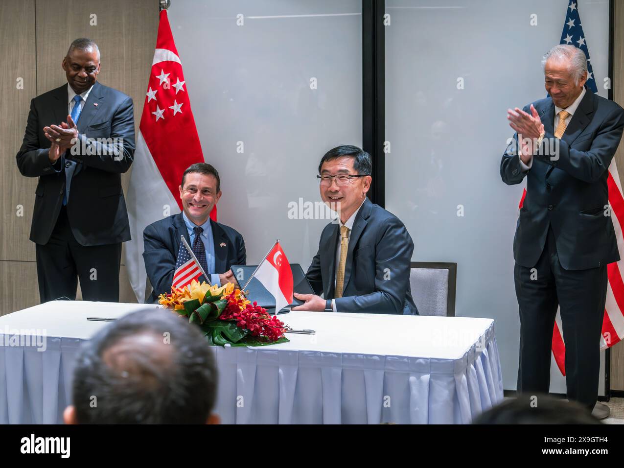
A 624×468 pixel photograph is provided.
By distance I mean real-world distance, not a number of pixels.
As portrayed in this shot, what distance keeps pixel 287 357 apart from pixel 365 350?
26cm

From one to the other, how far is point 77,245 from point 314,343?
211cm

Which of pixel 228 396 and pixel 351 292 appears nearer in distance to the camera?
pixel 228 396

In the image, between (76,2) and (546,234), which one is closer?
(546,234)

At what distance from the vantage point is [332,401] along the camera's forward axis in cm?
218

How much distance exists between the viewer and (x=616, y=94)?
4049 millimetres

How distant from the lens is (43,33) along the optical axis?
188 inches

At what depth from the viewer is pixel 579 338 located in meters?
3.34

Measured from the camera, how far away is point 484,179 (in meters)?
4.24

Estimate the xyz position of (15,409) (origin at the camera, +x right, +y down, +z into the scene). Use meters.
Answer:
(-1.07, 0.64, 2.45)

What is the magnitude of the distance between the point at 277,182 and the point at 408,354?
100 inches

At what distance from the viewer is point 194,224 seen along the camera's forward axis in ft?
12.2

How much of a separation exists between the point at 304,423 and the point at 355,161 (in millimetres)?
1523

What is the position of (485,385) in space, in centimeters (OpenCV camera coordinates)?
(60, 52, 232)

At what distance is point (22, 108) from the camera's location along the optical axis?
15.8ft

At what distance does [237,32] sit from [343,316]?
2.51m

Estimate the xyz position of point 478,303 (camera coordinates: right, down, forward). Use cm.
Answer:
(106, 44, 431)

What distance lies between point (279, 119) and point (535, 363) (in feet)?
7.32

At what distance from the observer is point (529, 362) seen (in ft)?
11.4

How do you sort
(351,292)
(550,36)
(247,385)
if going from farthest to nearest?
(550,36) → (351,292) → (247,385)

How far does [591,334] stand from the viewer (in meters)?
3.34

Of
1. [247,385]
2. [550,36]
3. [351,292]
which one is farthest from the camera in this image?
[550,36]

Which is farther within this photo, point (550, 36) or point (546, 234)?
point (550, 36)
